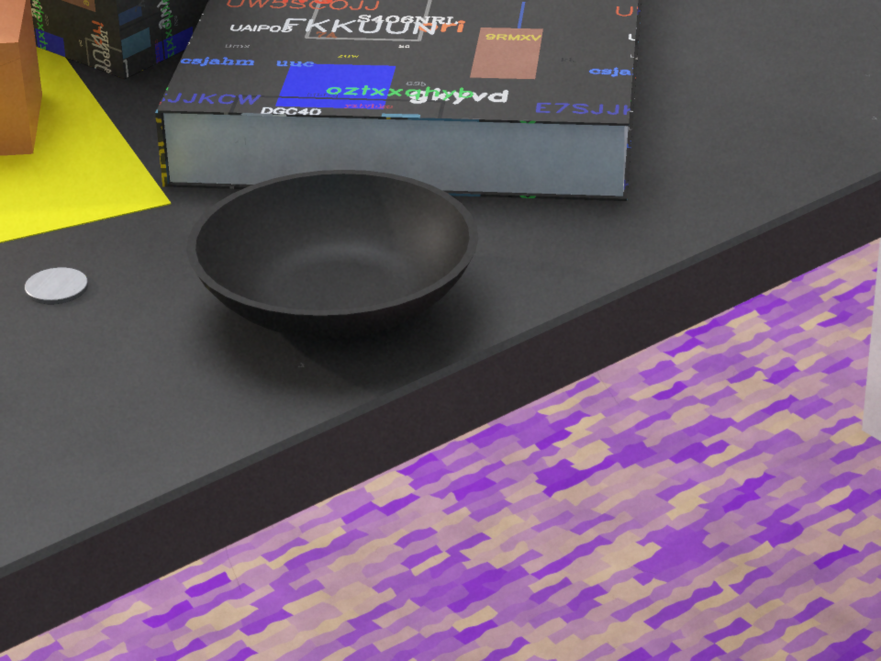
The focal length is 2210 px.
Which lies at the greater depth: the spot at (442,365) or the spot at (818,98)?
a. the spot at (442,365) b. the spot at (818,98)
Answer: b
If I'm looking through this camera, how far away is the coin near (56,285)?
a. 3.113 m b. 0.371 m c. 1.533 m d. 0.754 m
Answer: d
Please verify whether the lens is less than 1 m from the bowl near (332,252).
a. Yes b. No
Answer: a
How far from the spot at (340,189) is the bowl near (332,252)?
a. 0.023 m b. 0.012 m c. 0.046 m d. 0.092 m
Answer: a
Depth estimate for the spot at (340,189), please.
a. 0.384 m b. 0.772 m
Answer: b
